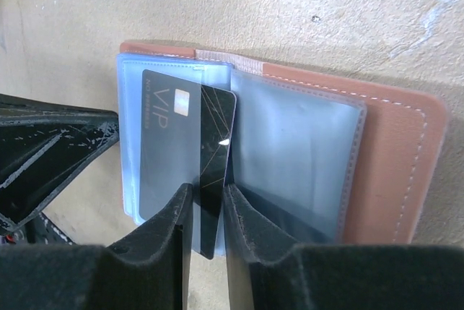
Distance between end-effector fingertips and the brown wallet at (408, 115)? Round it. 3 in
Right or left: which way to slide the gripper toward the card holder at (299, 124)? Right
